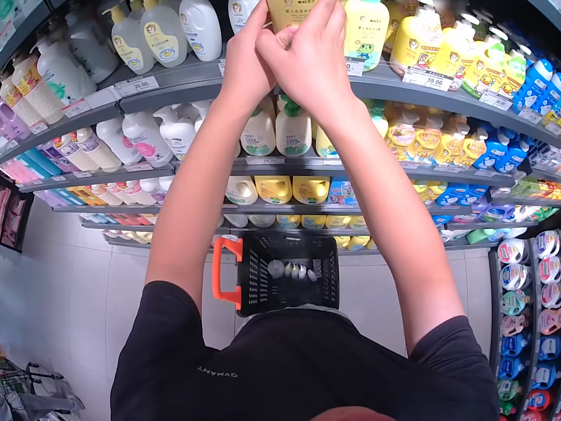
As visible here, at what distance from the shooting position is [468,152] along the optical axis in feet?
1.730

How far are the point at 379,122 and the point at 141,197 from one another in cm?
98.4

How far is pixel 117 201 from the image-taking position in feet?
3.145

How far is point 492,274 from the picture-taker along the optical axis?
149.0 cm

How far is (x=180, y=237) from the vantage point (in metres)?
0.281

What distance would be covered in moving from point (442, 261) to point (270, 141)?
478mm

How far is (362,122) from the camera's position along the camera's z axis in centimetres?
22.5

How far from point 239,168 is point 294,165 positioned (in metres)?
0.149

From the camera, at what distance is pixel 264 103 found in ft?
1.672

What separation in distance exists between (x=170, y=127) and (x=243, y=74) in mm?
364

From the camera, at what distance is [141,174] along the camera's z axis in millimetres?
713

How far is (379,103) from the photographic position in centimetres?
46.4

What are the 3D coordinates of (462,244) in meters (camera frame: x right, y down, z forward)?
(1.490, 0.276, 1.538)

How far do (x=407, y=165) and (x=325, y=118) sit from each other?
1.572ft

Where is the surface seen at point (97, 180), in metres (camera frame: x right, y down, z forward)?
(-0.725, -0.121, 0.744)

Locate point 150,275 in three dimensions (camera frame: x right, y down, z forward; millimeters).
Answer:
(-181, 90, 292)

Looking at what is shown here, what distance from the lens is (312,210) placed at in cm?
94.9
